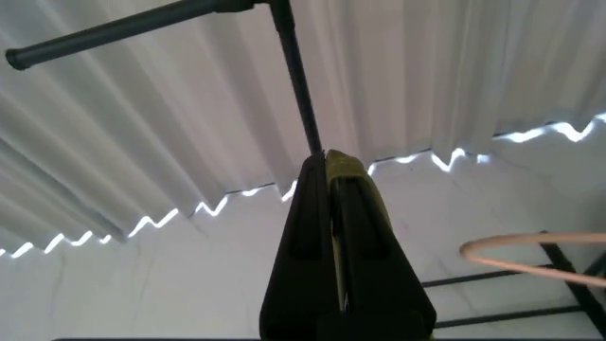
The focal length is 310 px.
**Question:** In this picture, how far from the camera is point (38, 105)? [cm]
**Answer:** 113.7cm

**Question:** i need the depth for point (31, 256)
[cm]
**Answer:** 177.9cm

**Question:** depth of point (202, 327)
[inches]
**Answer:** 49.4in

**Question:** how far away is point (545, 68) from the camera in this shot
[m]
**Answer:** 1.209m

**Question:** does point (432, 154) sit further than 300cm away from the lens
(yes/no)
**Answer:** no

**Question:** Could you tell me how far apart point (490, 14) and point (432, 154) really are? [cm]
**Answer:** 68.3cm

